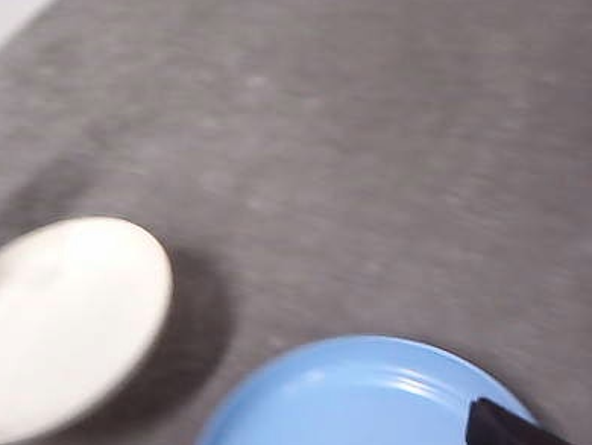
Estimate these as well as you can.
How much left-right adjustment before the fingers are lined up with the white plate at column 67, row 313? Should be 0.114 metres to the left.
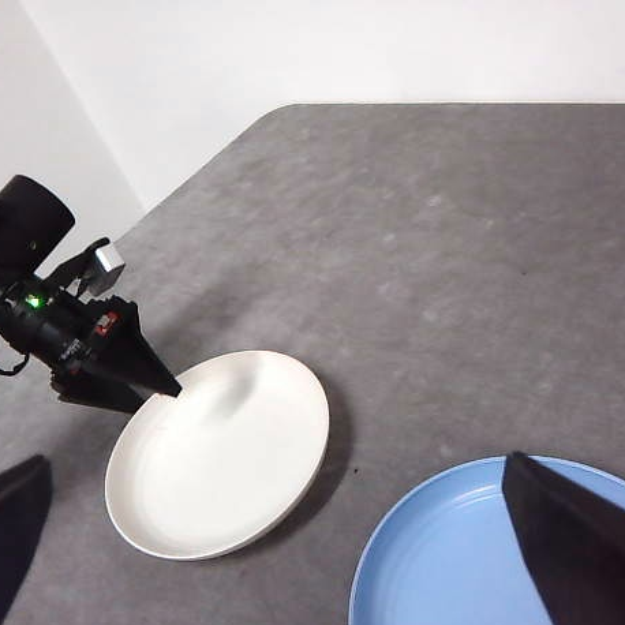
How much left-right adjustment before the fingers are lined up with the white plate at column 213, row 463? Should be 0.054 metres to the left.
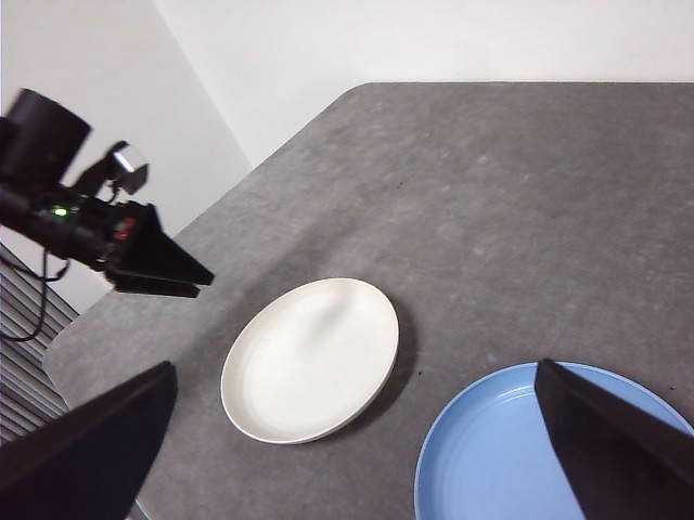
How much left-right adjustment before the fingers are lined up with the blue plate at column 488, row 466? Should be 0.102 metres to the right.
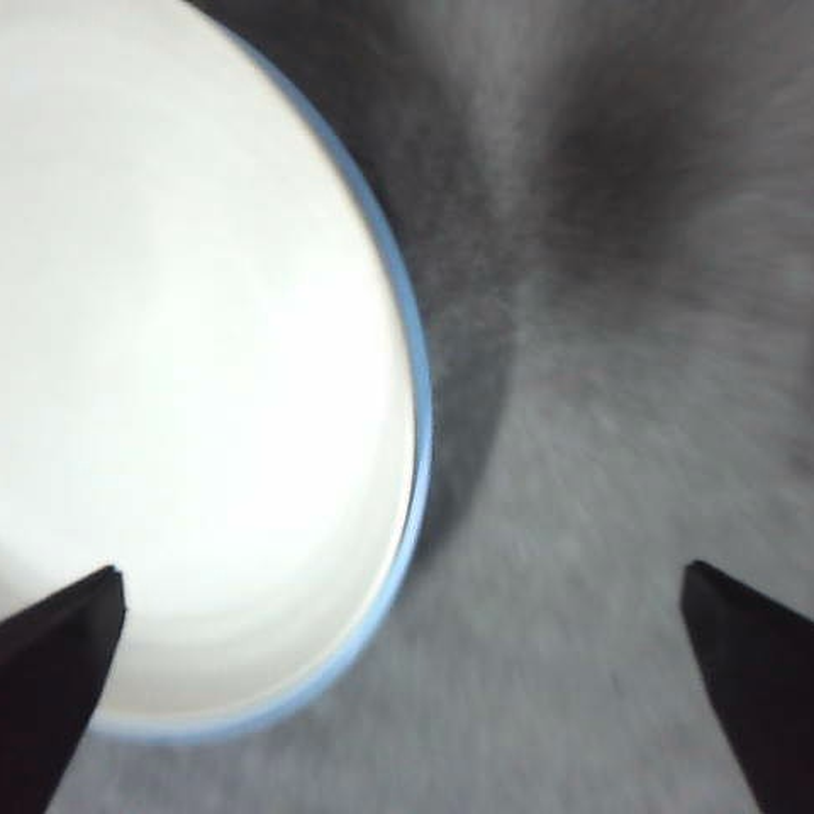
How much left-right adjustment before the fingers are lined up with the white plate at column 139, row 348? Should be 0.073 metres to the left.
